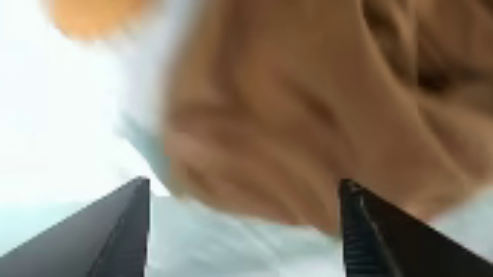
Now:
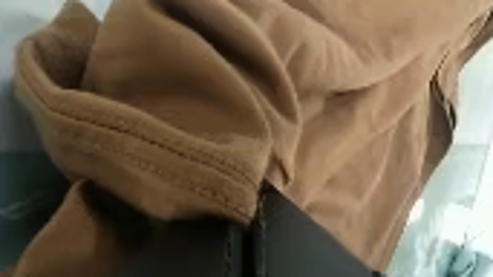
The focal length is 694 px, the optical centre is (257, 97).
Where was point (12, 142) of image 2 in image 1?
out of view
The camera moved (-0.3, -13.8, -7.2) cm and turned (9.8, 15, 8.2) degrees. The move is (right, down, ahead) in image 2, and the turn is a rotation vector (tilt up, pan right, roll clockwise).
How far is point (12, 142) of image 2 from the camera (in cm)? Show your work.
In image 1: out of view, so can't triangulate
Estimated depth ≈ 22.6 cm
